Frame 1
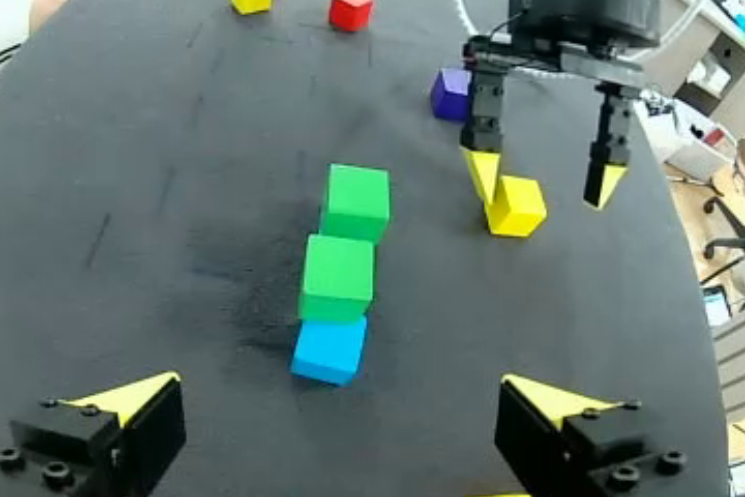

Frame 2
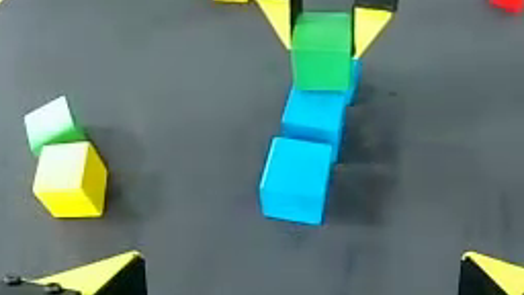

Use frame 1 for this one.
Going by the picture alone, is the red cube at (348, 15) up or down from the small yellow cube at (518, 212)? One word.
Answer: up
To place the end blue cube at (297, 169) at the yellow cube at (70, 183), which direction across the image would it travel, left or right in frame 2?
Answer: left
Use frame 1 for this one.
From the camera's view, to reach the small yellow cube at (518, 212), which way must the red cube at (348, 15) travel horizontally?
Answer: right
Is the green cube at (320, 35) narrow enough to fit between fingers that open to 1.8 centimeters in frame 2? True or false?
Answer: false
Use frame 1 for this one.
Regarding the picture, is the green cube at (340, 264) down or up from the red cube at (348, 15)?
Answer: down
